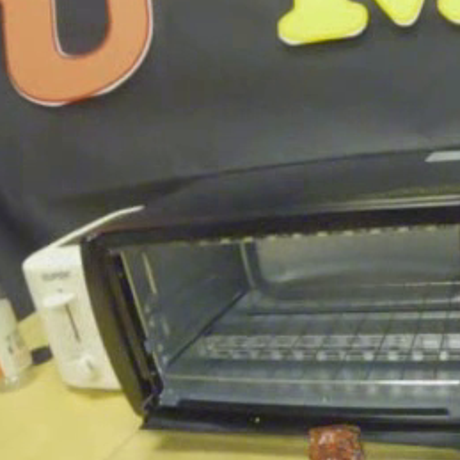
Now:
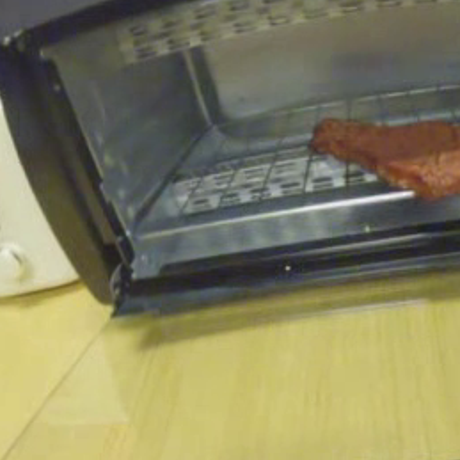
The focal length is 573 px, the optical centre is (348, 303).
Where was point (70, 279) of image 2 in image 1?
[122, 390]
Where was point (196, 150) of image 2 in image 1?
[237, 302]
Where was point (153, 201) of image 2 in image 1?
[187, 348]
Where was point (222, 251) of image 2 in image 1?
[220, 398]
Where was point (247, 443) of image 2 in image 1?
out of view
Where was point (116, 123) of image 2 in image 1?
[164, 297]
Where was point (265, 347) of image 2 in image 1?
out of view
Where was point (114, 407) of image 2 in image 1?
out of view
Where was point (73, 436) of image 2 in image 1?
out of view
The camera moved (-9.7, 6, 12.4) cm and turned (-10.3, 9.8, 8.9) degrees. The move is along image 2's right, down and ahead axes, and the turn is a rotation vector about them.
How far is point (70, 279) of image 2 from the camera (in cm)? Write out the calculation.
In image 1: (122, 390)
Lens distortion: too large to triangulate
Estimated depth ~ 36.1 cm
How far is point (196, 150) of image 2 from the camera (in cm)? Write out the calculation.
In image 1: (237, 302)
Lens distortion: too large to triangulate
Estimated depth ~ 39.8 cm
